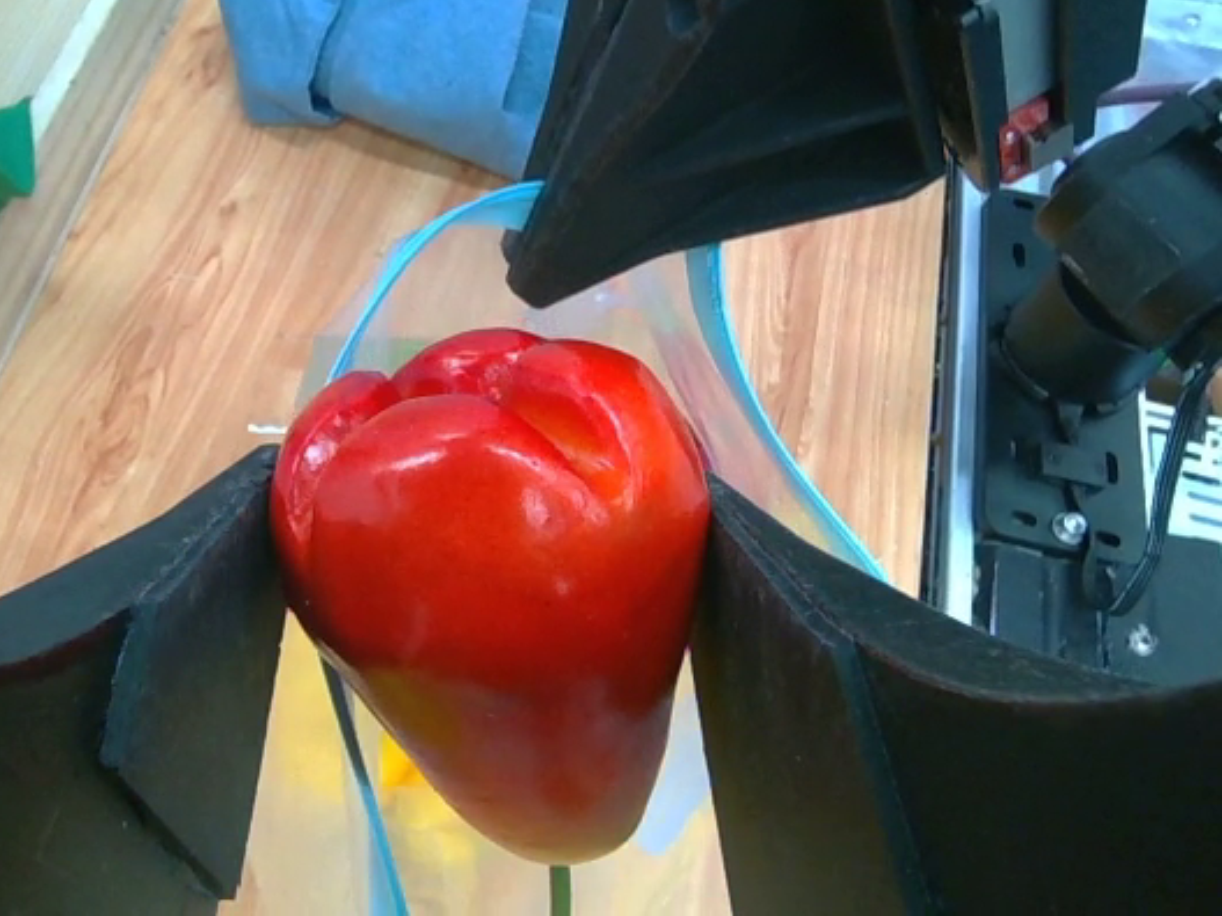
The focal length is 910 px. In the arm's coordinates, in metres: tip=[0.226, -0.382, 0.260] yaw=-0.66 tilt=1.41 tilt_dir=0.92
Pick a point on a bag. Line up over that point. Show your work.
Bag: pixel (358, 870)
Spot straight below the gripper: (489, 480)
Error right in the image ≈ -0.057 m
Error up in the image ≈ -0.051 m
Image right, in the arm's axes = (cos(yaw), sin(yaw)) = (cos(-0.66), sin(-0.66)) = (0.790, -0.613)
Image up, in the arm's axes = (-sin(yaw), cos(yaw)) = (0.613, 0.790)
Move = error right × image right + error up × image up = -0.057 × (0.790, -0.613) + (-0.051) × (0.613, 0.790) = (-0.076, -0.005) m
New position = tip + move = (0.226, -0.382) + (-0.076, -0.005) = (0.150, -0.387) m
Length of the move = √((-0.076)² + (-0.005)²) = 0.076 m
Lined up already (within 0.02 m)? 0.076 ≥ 0.02, so no
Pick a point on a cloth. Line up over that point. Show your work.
Cloth: pixel (390, 1)
Spot straight below the gripper: (489, 480)
Error right in the image ≈ -0.067 m
Error up in the image ≈ 0.334 m
Image right, in the arm's axes = (cos(yaw), sin(yaw)) = (cos(-0.66), sin(-0.66)) = (0.790, -0.613)
Image up, in the arm's axes = (-sin(yaw), cos(yaw)) = (0.613, 0.790)
Move = error right × image right + error up × image up = -0.067 × (0.790, -0.613) + 0.334 × (0.613, 0.790) = (0.152, 0.305) m
New position = tip + move = (0.226, -0.382) + (0.152, 0.305) = (0.378, -0.077) m
Length of the move = √(0.152² + 0.305²) = 0.341 m
Lined up already (within 0.02 m)? 0.341 ≥ 0.02, so no
